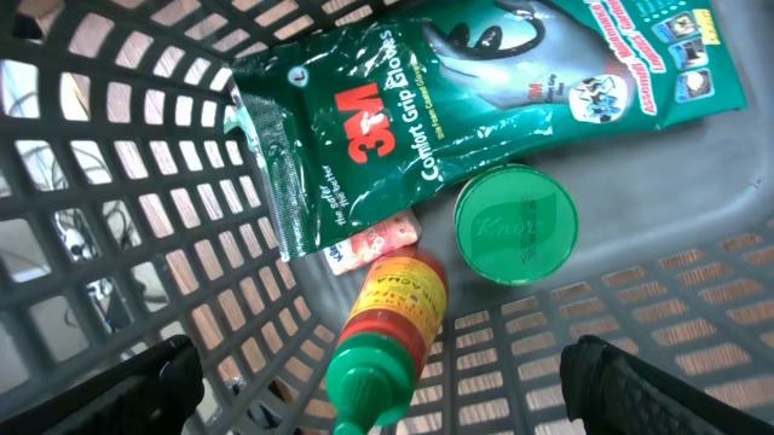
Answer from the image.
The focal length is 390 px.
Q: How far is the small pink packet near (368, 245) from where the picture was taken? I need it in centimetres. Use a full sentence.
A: The estimated depth of the small pink packet near (368, 245) from the camera is 29.4 centimetres.
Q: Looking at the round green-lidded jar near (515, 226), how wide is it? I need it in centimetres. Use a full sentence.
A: From the image, the width of the round green-lidded jar near (515, 226) is estimated at 6.5 centimetres.
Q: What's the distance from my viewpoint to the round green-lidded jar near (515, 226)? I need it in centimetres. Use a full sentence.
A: Measured from the camera, the round green-lidded jar near (515, 226) is 21.5 centimetres away.
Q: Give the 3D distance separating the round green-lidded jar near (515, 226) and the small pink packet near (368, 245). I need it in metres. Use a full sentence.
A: As the crow flies, the round green-lidded jar near (515, 226) to the small pink packet near (368, 245) is 0.117 metres.
